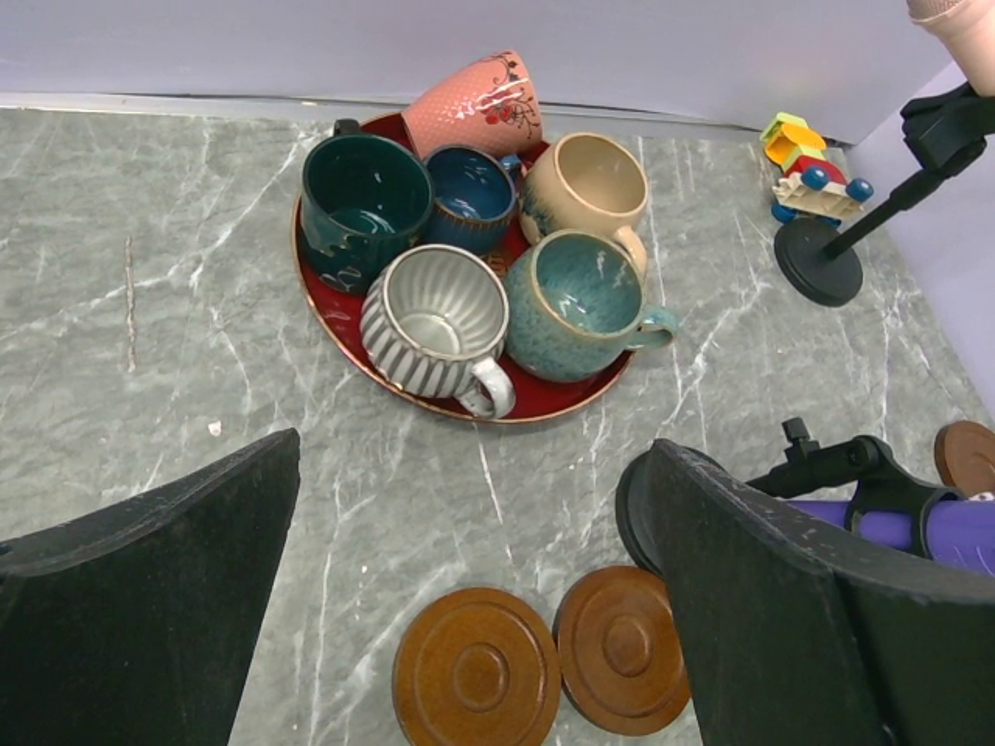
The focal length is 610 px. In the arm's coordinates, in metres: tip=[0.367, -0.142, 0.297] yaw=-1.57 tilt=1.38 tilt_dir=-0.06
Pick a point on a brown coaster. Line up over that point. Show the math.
Brown coaster: at (474, 664)
Spot straight below the gripper: (340, 600)
Gap right in the picture ≈ 0.088 m
Gap up in the picture ≈ -0.035 m
Picture right, in the arm's axes = (cos(yaw), sin(yaw)) = (cos(-1.57), sin(-1.57)) = (0.001, -1.000)
Picture up, in the arm's axes = (-sin(yaw), cos(yaw)) = (1.000, 0.001)
Move = gap right × picture right + gap up × picture up = 0.088 × (0.001, -1.000) + (-0.035) × (1.000, 0.001) = (-0.035, -0.088) m
Goal = tip + move = (0.367, -0.142) + (-0.035, -0.088) = (0.332, -0.230) m
Distance to move = √((-0.035)² + (-0.088)²) = 0.095 m
Already lined up (within 0.02 m)? 0.095 ≥ 0.02, so no
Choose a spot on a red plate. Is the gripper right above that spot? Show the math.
Red plate: at (544, 400)
Spot straight below the gripper: (340, 600)
Gap right in the picture ≈ 0.135 m
Gap up in the picture ≈ 0.154 m
Picture right, in the arm's axes = (cos(yaw), sin(yaw)) = (cos(-1.57), sin(-1.57)) = (0.001, -1.000)
Picture up, in the arm's axes = (-sin(yaw), cos(yaw)) = (1.000, 0.001)
Move = gap right × picture right + gap up × picture up = 0.135 × (0.001, -1.000) + 0.154 × (1.000, 0.001) = (0.154, -0.135) m
Goal = tip + move = (0.367, -0.142) + (0.154, -0.135) = (0.521, -0.277) m
Distance to move = √(0.154² + (-0.135)²) = 0.205 m
Lined up (within 0.02 m)? 0.205 ≥ 0.02, so no
